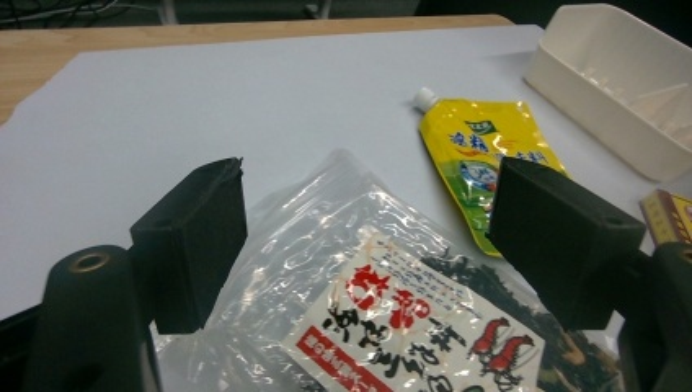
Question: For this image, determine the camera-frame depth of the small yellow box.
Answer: 32.4 cm

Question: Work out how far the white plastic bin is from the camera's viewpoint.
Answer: 48.1 cm

